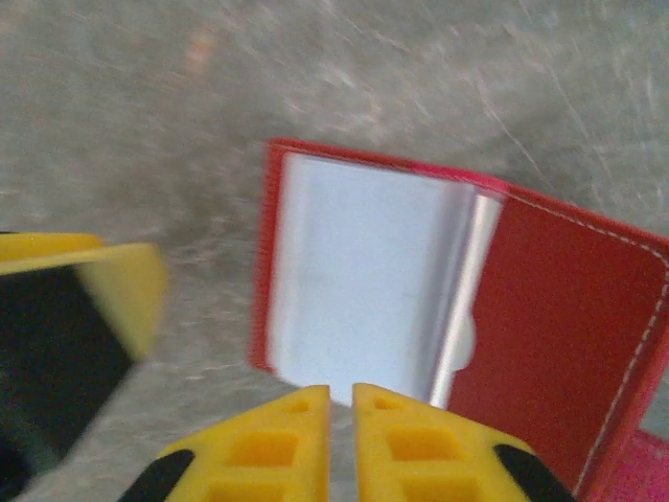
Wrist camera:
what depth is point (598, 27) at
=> 11.5 cm.
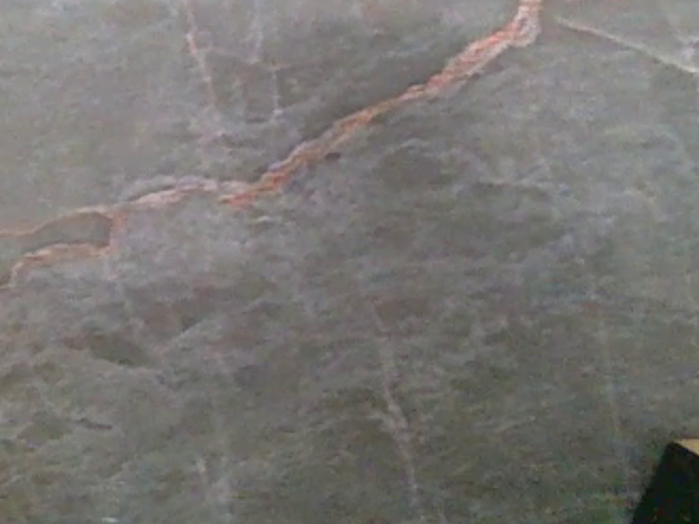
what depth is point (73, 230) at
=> 9.4 cm.
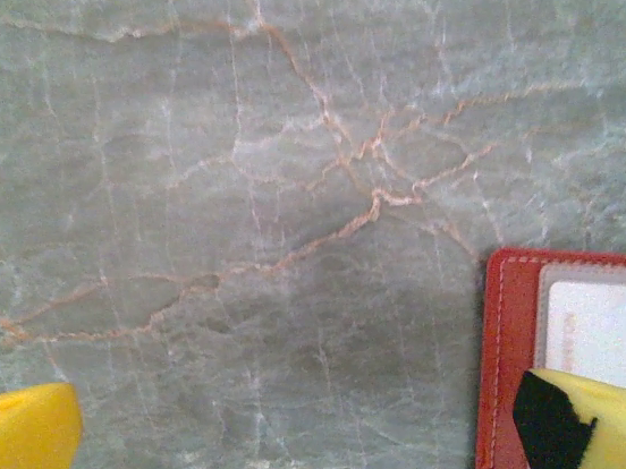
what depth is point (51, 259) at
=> 13.8 cm.
